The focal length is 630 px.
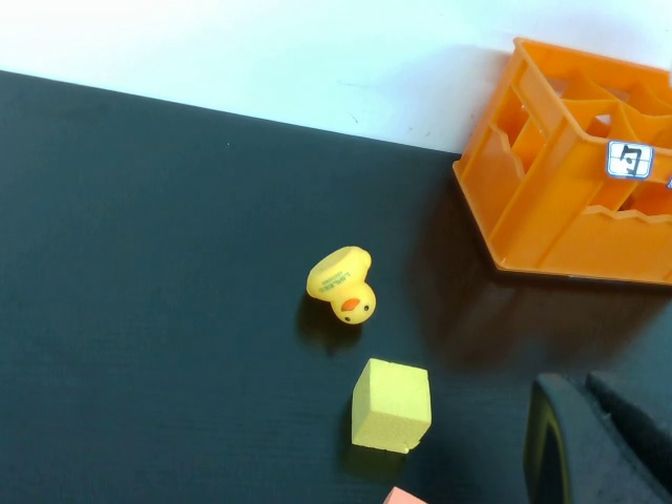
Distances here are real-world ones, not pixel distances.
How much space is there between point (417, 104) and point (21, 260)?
0.38 meters

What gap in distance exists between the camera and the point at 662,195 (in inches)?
20.04

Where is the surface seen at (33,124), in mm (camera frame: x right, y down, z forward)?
(-239, -109, 511)

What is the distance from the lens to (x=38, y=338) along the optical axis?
1.219 feet

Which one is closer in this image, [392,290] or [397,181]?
[392,290]

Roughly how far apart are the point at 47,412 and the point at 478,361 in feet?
0.91

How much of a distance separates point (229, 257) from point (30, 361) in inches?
5.92

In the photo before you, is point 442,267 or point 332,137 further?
point 332,137

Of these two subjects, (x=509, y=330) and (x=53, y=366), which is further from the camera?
(x=509, y=330)

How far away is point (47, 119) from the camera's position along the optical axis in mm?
520

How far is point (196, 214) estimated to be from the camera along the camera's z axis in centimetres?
48.5

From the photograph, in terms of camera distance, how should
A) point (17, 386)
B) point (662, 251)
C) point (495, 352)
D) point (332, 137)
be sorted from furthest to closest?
point (332, 137), point (662, 251), point (495, 352), point (17, 386)

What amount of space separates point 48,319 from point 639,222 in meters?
0.43

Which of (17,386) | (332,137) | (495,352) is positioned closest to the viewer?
(17,386)

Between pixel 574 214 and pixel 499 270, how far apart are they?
0.08 m

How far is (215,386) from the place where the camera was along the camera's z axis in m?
0.38

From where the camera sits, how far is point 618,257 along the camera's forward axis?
1.741ft

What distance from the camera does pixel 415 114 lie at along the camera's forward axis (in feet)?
2.03

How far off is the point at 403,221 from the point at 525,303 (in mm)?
122

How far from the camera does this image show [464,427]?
40.7 centimetres

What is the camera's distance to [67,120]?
527 mm

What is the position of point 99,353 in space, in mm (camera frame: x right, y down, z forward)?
(-137, 55, 375)

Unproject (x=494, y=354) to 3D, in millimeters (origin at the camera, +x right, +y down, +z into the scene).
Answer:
(117, 68, 462)
